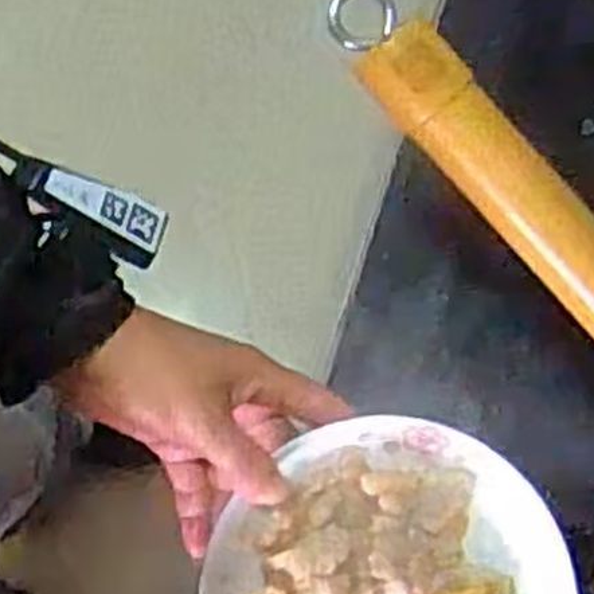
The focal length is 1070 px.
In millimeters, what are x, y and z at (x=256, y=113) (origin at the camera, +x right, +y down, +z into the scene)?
(-69, -306, 1758)

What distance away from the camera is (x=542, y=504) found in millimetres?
534

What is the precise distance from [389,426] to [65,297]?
17.1 centimetres

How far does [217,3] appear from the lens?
1719 mm

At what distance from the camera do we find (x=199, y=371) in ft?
1.64

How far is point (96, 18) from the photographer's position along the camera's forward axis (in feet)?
5.63

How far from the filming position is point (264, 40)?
174.2 cm

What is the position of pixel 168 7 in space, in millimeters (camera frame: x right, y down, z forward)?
(-212, -477, 1718)

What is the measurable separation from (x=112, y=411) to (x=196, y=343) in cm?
5.0

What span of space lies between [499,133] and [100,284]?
188mm

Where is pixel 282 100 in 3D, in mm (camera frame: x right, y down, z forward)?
(-24, -328, 1754)

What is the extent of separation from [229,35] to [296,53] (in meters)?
0.12

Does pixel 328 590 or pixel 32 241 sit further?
pixel 328 590

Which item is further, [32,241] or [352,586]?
[352,586]

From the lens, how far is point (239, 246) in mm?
1783

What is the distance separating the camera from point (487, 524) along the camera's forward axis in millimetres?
538

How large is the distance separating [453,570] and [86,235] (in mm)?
243

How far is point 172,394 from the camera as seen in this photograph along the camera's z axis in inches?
19.55

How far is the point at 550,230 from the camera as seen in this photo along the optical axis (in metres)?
0.42

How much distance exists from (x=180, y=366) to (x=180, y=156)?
1.32m
